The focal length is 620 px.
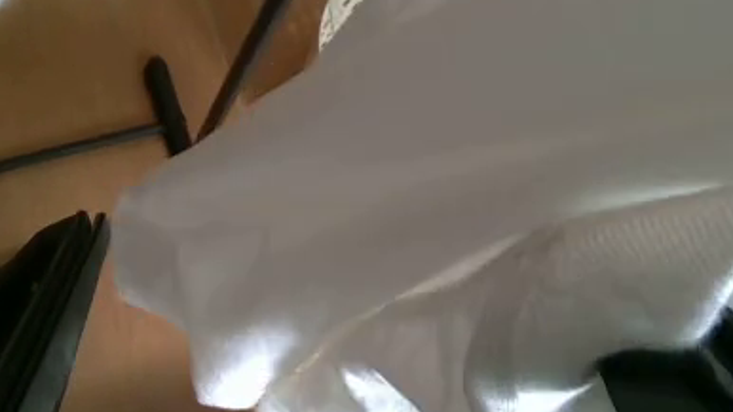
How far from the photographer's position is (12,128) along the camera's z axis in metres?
0.930

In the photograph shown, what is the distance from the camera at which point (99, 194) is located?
0.972m

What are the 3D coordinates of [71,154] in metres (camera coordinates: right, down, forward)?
(-0.481, -0.085, 0.960)

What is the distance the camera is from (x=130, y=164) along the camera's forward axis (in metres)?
1.005

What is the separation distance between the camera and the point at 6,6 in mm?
966

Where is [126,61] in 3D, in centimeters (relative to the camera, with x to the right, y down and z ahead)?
(-41.5, -24.9, 104.0)

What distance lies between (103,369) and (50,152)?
1.175 feet

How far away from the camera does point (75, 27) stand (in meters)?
1.012

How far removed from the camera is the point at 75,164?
96.4 centimetres

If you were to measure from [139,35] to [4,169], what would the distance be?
331mm

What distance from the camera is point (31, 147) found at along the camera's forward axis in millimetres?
937

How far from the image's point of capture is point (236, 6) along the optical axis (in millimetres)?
1160

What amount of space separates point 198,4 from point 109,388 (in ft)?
2.276

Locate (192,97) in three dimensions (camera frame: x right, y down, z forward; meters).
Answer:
(-0.310, -0.191, 1.081)

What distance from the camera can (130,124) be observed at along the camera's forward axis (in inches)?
40.12
